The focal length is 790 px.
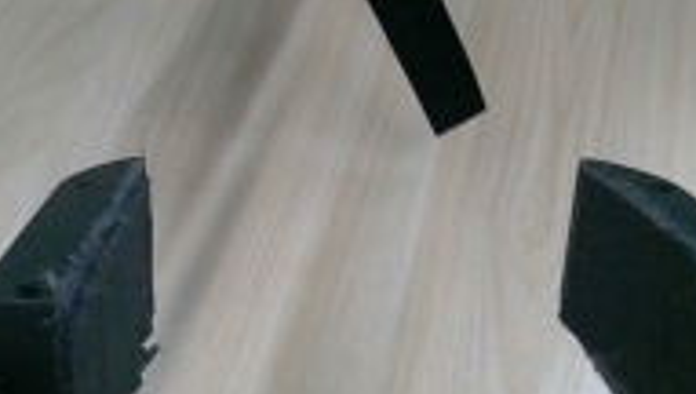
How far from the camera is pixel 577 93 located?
29.0 centimetres

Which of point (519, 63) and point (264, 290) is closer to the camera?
point (264, 290)

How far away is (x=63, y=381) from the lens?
71 mm

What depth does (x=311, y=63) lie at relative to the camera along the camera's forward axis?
29.0cm

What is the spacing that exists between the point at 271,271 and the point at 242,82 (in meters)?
0.080

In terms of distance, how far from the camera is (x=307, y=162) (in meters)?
0.264

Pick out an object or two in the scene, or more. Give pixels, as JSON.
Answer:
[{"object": "strap", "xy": [431, 49]}]

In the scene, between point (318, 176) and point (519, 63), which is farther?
point (519, 63)

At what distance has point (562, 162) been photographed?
0.889 ft

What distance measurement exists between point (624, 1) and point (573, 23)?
27 mm

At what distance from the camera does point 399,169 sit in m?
0.264

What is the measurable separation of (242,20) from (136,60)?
0.044m

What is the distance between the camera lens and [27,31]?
29.1 centimetres

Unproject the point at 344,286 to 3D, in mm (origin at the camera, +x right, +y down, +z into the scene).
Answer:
(-2, 26, 237)

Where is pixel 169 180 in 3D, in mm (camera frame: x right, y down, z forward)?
(-59, -5, 255)

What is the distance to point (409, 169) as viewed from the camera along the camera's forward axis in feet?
0.868

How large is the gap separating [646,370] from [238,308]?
15.5 cm

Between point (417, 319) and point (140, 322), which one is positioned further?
point (417, 319)
